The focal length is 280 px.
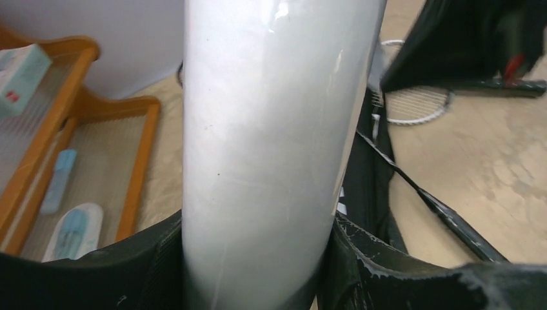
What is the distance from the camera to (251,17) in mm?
62

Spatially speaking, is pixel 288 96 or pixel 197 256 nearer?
pixel 288 96

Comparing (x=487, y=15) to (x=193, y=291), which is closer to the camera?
(x=193, y=291)

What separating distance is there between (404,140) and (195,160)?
0.446m

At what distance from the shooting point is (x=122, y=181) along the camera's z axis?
0.470m

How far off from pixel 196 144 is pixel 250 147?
0.65 inches

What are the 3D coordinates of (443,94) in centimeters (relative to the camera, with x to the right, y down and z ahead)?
(30.3, -11.5, 50.2)

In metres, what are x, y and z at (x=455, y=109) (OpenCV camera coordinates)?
(0.312, -0.085, 0.482)

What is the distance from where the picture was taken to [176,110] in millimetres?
561

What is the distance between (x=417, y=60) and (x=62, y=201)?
53.1 centimetres

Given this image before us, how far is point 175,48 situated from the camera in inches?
24.08

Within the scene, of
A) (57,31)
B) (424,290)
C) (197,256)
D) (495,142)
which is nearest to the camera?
(424,290)

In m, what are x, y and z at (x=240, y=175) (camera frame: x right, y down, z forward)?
(-0.010, 0.005, 0.075)

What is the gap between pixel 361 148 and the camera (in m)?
0.430

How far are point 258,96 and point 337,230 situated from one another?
0.187 ft

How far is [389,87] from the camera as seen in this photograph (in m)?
0.236

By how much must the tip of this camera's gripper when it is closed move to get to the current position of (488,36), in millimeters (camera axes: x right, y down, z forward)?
(141, -102, 25)

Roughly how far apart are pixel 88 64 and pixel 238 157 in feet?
1.520

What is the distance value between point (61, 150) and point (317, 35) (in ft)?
1.925

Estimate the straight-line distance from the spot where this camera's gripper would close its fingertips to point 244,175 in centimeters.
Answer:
7.6

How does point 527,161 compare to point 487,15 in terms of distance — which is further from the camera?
point 527,161

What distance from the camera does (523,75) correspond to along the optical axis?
17.4 centimetres

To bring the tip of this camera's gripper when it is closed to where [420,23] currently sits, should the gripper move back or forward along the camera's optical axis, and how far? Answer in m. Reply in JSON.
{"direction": "forward", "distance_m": 0.050}

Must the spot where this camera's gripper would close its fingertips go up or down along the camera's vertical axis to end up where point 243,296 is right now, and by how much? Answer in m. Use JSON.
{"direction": "down", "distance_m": 0.019}

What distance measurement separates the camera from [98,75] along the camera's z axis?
21.89 inches

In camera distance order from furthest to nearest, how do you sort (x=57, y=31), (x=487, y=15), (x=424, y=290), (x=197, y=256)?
(x=57, y=31) → (x=487, y=15) → (x=197, y=256) → (x=424, y=290)

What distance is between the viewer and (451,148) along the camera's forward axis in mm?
438
